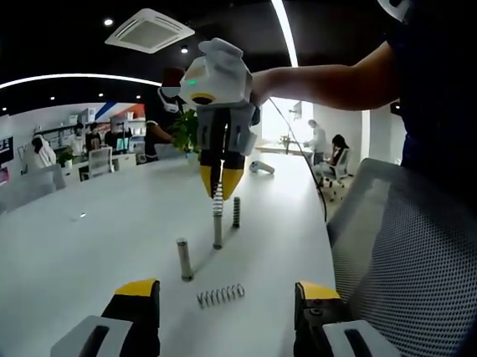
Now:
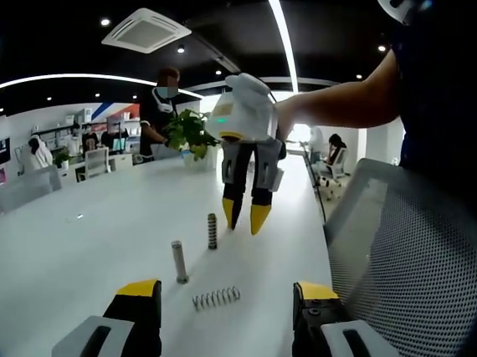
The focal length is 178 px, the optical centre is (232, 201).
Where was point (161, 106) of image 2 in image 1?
[167, 106]
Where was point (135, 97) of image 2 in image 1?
[138, 97]
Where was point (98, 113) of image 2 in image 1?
[101, 113]
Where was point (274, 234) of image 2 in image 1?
[278, 232]
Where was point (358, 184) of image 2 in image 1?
[361, 184]
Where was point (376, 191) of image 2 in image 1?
[379, 191]
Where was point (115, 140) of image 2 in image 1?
[119, 140]
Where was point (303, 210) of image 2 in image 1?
[306, 209]
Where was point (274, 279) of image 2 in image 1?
[278, 278]
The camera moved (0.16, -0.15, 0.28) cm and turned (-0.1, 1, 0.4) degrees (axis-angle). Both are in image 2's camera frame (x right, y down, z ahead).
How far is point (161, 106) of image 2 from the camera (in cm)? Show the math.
Match in image 1: (167, 106)
Lens distortion: too large to triangulate
Depth ≈ 123.3 cm
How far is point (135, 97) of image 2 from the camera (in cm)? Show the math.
Match in image 1: (138, 97)
Lens distortion: too large to triangulate
Depth ≈ 391.9 cm
